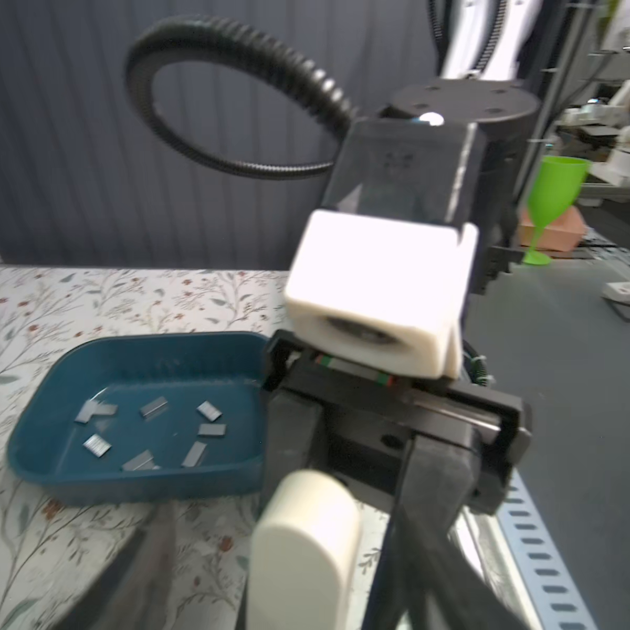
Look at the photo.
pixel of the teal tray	131,491
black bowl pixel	not in this picture
